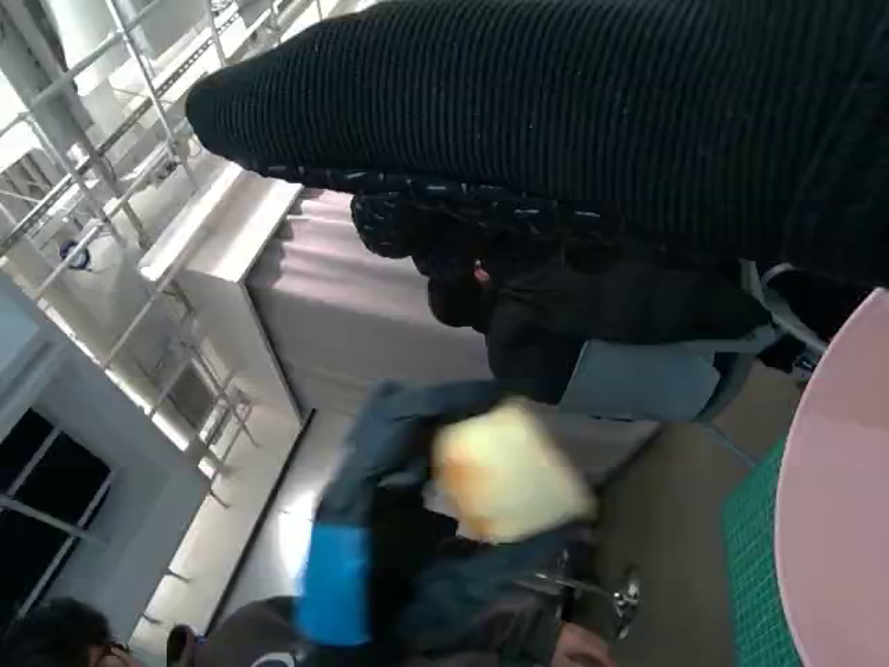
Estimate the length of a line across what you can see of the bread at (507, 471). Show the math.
Physical size ≈ 4.7 cm
Edges: (486, 415), (532, 534)
Size in the image = √((532 − 486)² + (534 − 415)²) = 128 px
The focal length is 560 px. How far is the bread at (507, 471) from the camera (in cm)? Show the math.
Depth = focal length × physical size / size in the image = 560 × 4.7 / 128 = 20.6 cm
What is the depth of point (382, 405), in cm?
22.8
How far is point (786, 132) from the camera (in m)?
0.057
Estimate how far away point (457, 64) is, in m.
0.069
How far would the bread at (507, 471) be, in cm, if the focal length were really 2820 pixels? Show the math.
Depth = focal length × physical size / size in the image = 2820 × 4.7 / 128 = 103.5 cm
